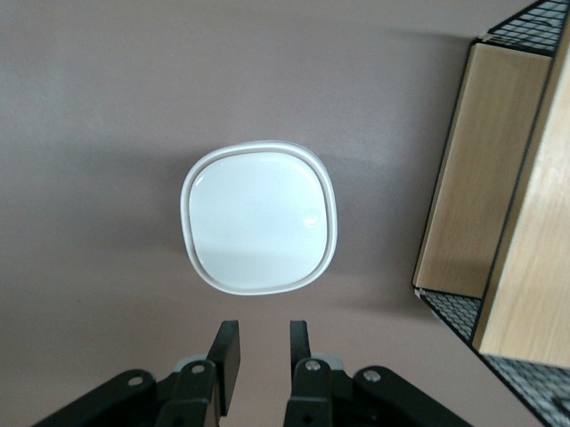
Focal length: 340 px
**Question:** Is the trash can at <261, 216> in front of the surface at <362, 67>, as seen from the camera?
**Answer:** yes

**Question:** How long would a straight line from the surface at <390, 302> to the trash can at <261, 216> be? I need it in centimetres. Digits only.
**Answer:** 24.2

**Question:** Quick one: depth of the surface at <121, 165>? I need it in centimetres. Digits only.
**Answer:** 41.2

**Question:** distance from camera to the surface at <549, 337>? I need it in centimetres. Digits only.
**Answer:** 27.4

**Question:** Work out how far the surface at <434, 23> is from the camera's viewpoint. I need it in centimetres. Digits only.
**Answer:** 38.8

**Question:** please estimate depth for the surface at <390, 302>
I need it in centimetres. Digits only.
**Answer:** 44.1

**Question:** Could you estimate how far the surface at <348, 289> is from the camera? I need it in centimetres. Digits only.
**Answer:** 43.8

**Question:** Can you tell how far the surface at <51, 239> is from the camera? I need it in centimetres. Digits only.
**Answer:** 42.5

